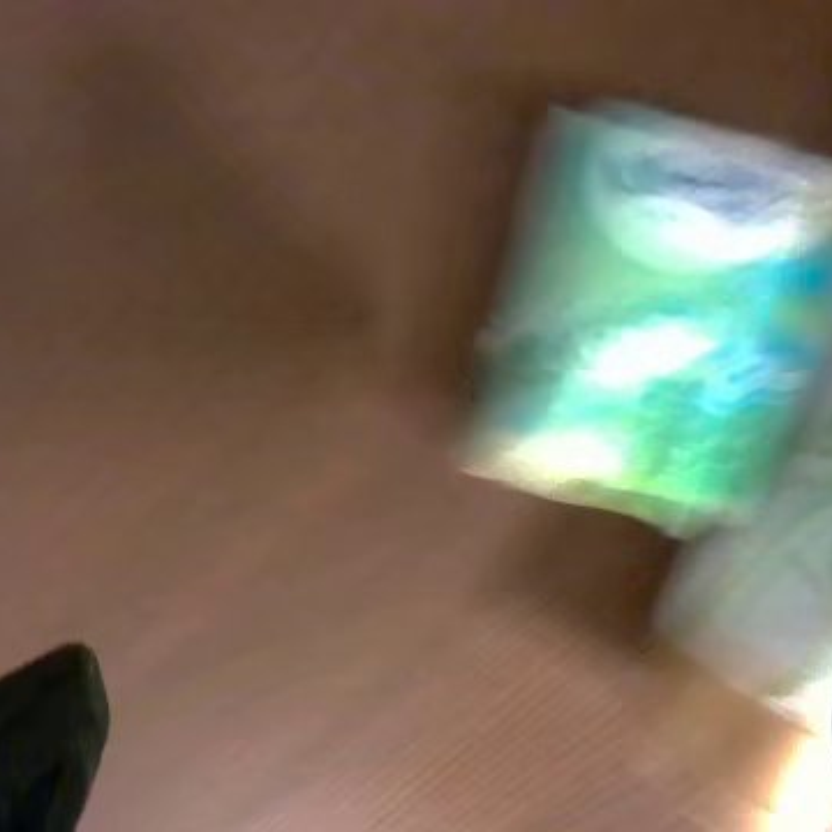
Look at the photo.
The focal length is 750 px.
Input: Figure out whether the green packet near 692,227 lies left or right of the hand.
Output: Right
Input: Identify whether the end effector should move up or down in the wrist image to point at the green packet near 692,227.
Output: Up
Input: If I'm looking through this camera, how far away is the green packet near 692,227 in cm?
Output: 14.2 centimetres
